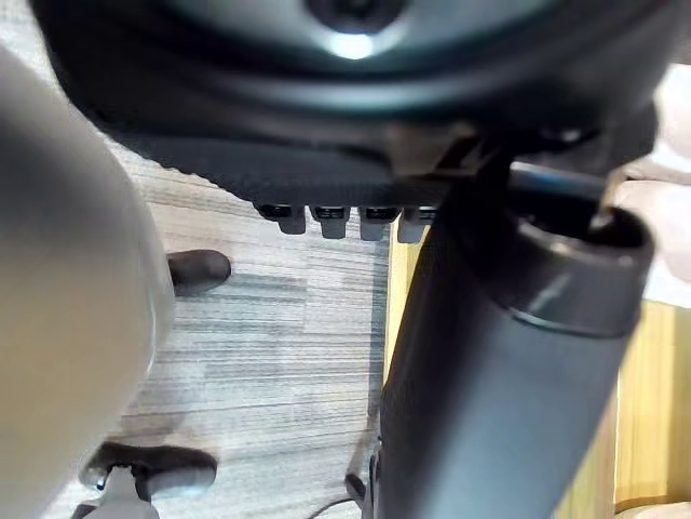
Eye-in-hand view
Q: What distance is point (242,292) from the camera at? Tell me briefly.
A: Roughly 0.555 metres from the viewpoint.
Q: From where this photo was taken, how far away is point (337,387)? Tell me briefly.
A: 0.620 metres or so.
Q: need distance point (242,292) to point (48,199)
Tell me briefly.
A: Around 0.405 metres, point to point.
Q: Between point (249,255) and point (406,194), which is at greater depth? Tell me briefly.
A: Looks like point (249,255).
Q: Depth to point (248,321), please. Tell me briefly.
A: Close to 0.559 metres.
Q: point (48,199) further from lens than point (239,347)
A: no
